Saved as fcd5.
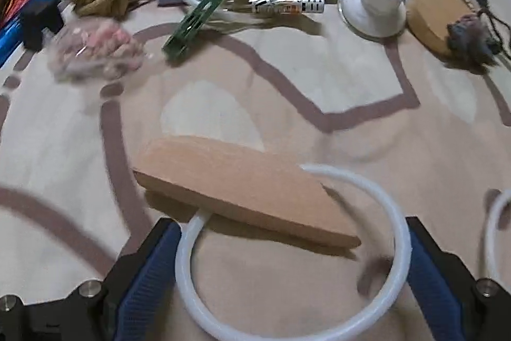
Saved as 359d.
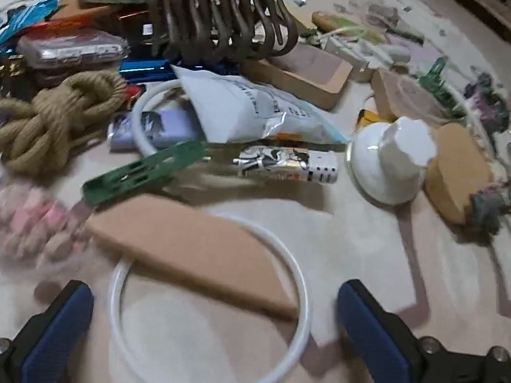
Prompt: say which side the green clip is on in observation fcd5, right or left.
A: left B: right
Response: A

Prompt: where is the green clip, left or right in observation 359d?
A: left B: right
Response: A

